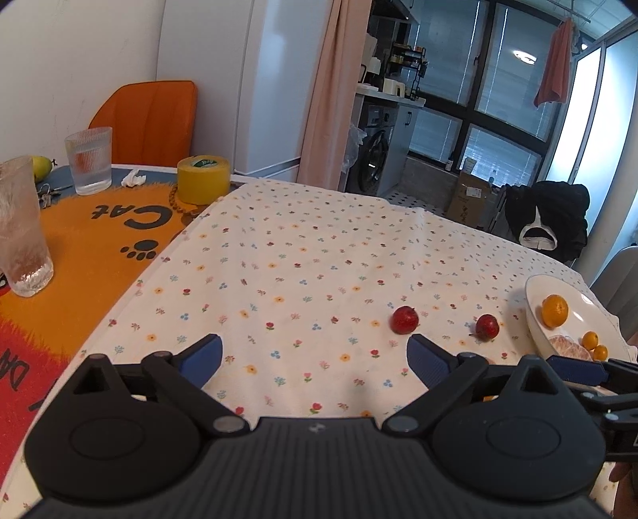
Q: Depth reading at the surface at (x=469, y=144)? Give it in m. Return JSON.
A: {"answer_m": 2.35}
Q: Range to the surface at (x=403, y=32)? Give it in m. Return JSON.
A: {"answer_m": 2.09}
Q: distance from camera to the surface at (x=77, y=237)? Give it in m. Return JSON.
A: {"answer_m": 0.28}
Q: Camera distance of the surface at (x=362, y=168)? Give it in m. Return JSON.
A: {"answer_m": 1.73}
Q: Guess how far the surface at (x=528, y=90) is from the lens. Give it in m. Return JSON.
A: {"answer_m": 1.78}
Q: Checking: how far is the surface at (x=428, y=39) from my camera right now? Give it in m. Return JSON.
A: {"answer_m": 2.08}
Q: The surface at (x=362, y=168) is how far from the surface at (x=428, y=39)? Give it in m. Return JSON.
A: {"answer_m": 1.81}
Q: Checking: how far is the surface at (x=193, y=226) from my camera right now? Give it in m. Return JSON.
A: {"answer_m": 0.32}
